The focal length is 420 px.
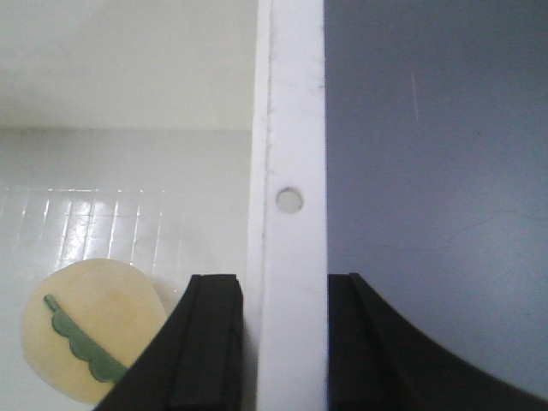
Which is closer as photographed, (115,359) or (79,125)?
(115,359)

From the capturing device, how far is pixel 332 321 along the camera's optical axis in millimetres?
91

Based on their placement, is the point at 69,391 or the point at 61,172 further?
the point at 61,172

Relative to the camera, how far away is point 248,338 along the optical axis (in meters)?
0.095

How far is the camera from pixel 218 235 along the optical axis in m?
0.322

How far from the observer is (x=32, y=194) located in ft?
1.119

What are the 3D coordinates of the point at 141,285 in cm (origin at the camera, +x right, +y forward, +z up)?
(-9.4, 30.5, -6.8)

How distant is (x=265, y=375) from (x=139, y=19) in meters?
0.204

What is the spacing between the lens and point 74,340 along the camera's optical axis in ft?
0.824

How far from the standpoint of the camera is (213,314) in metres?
0.092

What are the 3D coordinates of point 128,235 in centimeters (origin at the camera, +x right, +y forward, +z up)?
(-11.0, 32.0, -3.4)

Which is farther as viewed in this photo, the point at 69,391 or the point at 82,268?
the point at 82,268

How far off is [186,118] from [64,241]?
13.0cm

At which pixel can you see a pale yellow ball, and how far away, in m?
(91, 330), 0.256 m

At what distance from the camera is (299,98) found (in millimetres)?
102

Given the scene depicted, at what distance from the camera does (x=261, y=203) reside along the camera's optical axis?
0.307ft

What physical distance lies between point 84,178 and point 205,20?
187 mm

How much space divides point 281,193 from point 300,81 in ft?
0.098
